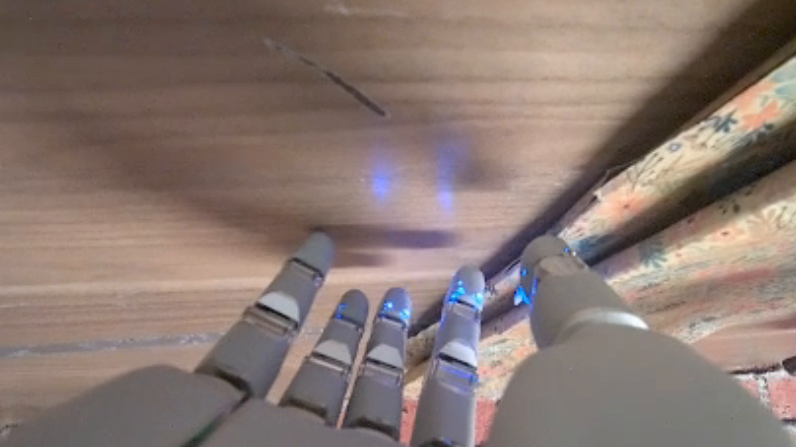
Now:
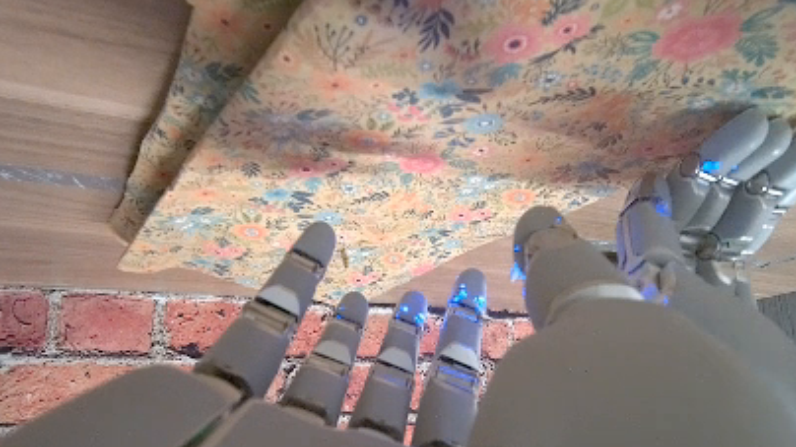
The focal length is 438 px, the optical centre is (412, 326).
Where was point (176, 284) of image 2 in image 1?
hidden
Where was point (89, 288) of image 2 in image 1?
hidden
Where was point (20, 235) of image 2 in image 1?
hidden
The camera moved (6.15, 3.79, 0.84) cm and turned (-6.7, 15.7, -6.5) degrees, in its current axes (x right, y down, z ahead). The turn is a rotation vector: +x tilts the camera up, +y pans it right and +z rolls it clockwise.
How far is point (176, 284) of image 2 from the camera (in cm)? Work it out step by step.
Match in image 1: hidden, so can't triangulate
Depth ~ 47.2 cm
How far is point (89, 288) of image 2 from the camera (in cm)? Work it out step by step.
Match in image 1: hidden, so can't triangulate
Depth ~ 46.8 cm
